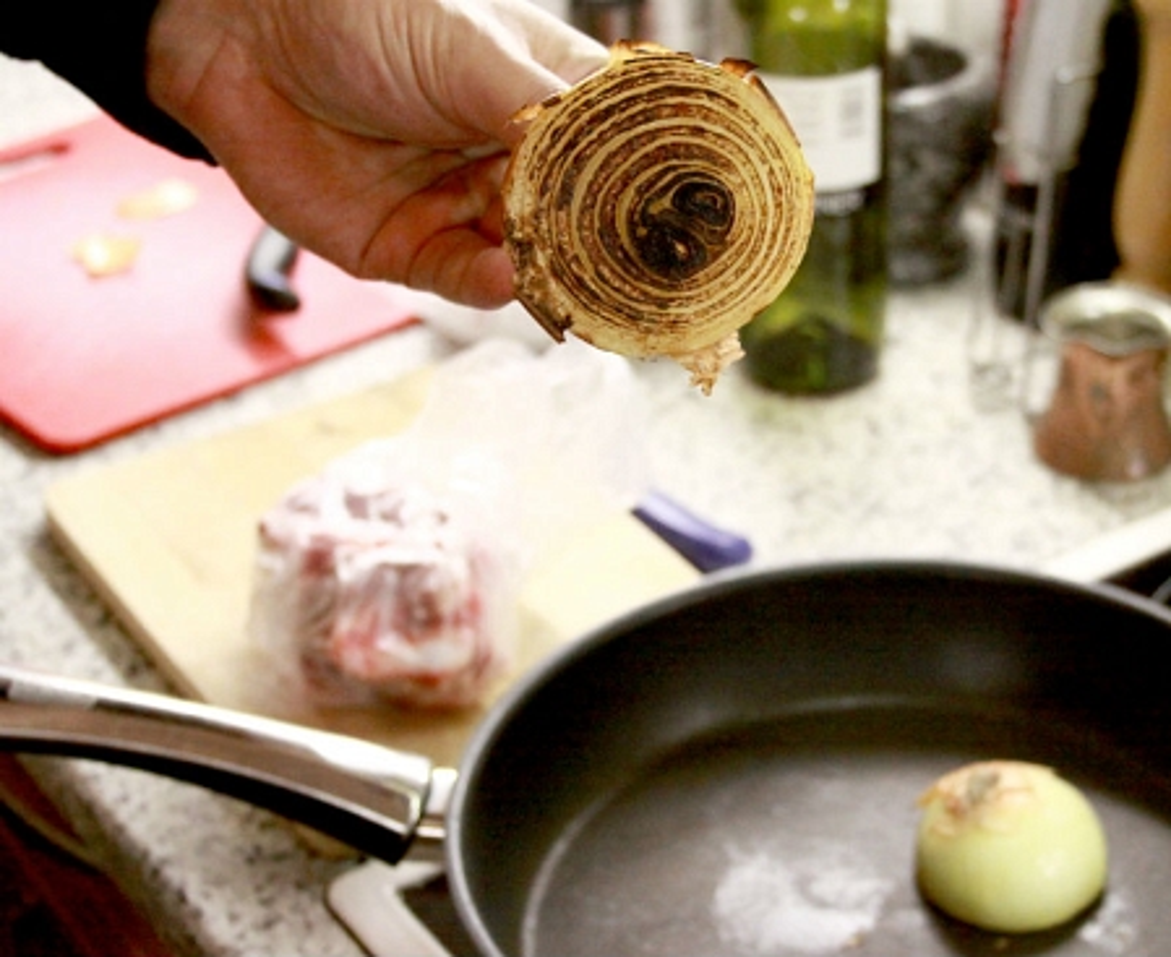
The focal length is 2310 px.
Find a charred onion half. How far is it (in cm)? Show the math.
Position in the image: (658, 207)
Opposite edges: (611, 350), (702, 63)
Size in pixels = sqrt((702 - 611)**2 + (350 - 63)**2) = 301 px
True size ~ 9.2 cm
Distance from the camera = focal length * true size / size in pixels = 2310 * 9.2 / 301 = 70.6 cm
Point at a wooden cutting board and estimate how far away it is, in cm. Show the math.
Position in the image: (209, 564)
Opposite edges: (53, 533), (695, 580)
Size in pixels = sqrt((695 - 53)**2 + (580 - 533)**2) = 644 px
True size ~ 30.0 cm
Distance from the camera = focal length * true size / size in pixels = 2310 * 30.0 / 644 = 107.6 cm
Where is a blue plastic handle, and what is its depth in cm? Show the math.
Position in the image: (692, 533)
Opposite edges: (637, 504), (744, 561)
Size in pixels = sqrt((744 - 637)**2 + (561 - 504)**2) = 121 px
True size ~ 5.6 cm
Distance from the camera = focal length * true size / size in pixels = 2310 * 5.6 / 121 = 106.9 cm
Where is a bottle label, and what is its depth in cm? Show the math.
Position in the image: (835, 123)
Opposite edges: (807, 76), (869, 183)
Size in pixels = sqrt((869 - 807)**2 + (183 - 76)**2) = 124 px
True size ~ 6.0 cm
Distance from the camera = focal length * true size / size in pixels = 2310 * 6.0 / 124 = 111.8 cm
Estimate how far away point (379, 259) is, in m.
0.975
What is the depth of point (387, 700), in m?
0.981
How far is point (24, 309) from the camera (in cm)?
130.3
